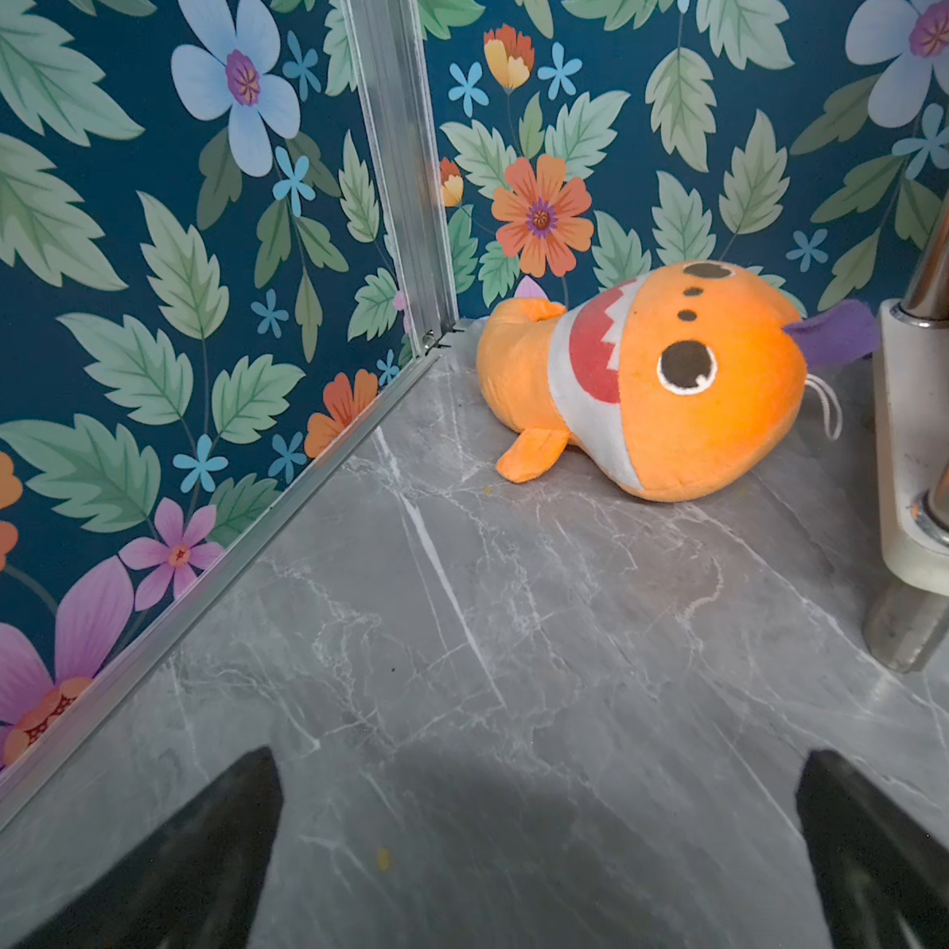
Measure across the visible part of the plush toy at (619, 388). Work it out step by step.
Actual span ≈ 17.9 cm
Edges: (487, 402), (828, 366)
Span in pixels = √((828 - 487)² + (402 - 366)²) = 343 px
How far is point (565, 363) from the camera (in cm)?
26.3
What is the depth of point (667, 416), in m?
0.230
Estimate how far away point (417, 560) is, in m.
0.261
